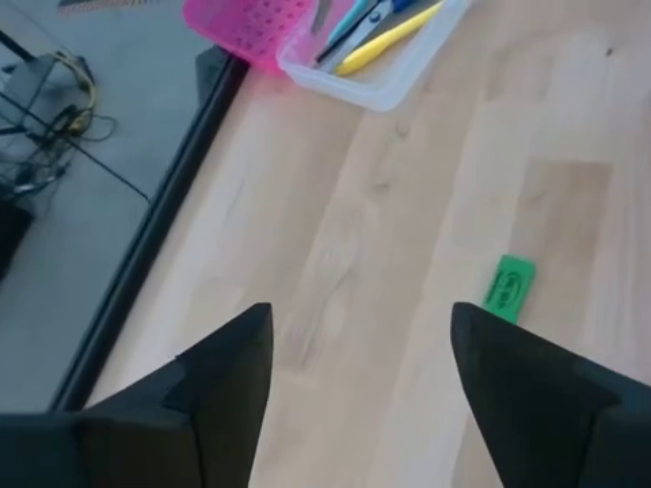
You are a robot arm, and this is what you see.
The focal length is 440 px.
| camera-to-point (289, 400) distance | 30cm. |
| camera range gap point (349, 41) over point (497, 124) | 9cm. |
| point (491, 408) depth | 9cm. |
| estimated depth of point (385, 462) | 26cm. |
